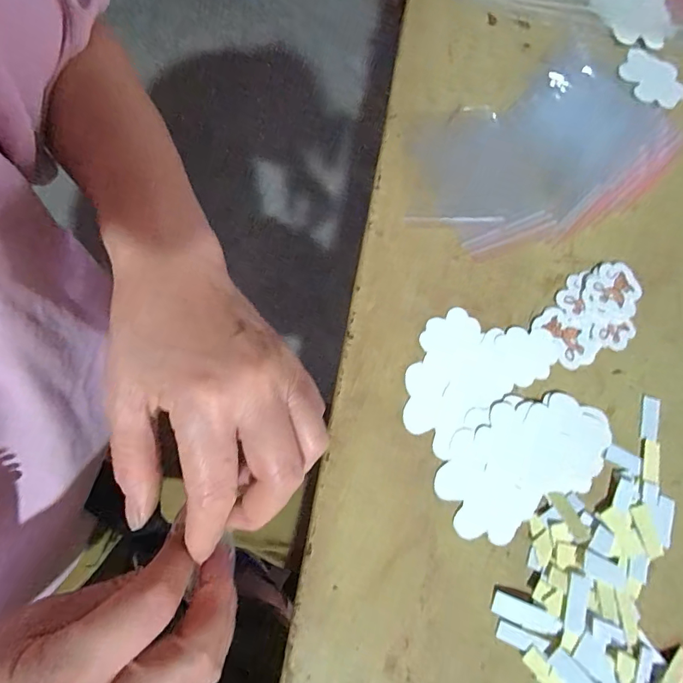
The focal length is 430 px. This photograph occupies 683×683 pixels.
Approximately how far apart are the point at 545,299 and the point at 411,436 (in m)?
0.14

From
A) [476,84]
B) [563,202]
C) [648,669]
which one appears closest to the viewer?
[648,669]

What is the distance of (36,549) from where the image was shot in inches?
11.42

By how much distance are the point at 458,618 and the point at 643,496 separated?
0.441 ft

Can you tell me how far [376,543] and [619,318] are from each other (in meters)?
0.22

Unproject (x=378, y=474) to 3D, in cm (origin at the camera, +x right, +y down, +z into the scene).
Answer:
(2.2, 7.9, 25.9)

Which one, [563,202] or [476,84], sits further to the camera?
[476,84]

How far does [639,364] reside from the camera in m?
0.29

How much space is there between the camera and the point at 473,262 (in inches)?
12.07

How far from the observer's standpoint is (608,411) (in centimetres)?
28.2

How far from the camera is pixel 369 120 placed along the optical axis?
49.67 inches

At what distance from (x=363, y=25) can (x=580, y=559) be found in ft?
5.15

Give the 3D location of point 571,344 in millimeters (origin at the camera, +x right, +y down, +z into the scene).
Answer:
(155, 2, 293)

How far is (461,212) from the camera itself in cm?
31.6

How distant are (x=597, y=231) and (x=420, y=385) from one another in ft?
0.59

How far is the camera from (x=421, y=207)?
0.32 m

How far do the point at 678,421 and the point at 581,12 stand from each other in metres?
0.35

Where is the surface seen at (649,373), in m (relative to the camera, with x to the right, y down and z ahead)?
(0.208, 0.021, 0.293)

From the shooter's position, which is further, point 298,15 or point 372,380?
point 298,15

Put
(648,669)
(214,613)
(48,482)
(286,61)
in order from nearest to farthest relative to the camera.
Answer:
(214,613), (648,669), (48,482), (286,61)

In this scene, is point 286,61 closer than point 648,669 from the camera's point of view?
No

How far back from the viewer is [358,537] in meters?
0.25

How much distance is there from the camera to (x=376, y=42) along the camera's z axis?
1.31 metres
